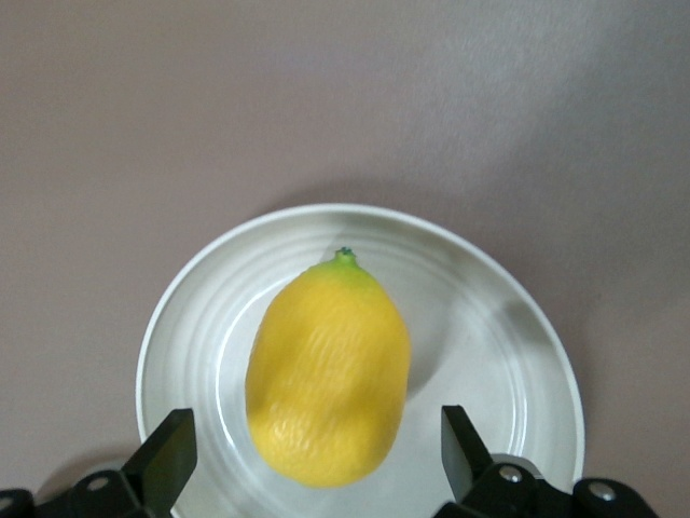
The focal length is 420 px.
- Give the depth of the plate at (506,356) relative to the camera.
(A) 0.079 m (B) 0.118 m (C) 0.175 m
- C
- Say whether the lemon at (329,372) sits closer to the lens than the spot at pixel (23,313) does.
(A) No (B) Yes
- B
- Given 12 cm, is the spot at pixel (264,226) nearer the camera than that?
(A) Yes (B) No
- B
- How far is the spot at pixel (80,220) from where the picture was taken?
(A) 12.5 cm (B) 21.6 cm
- B
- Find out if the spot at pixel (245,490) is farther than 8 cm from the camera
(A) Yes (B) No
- A
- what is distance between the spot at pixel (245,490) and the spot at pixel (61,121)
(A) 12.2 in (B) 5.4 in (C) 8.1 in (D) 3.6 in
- C
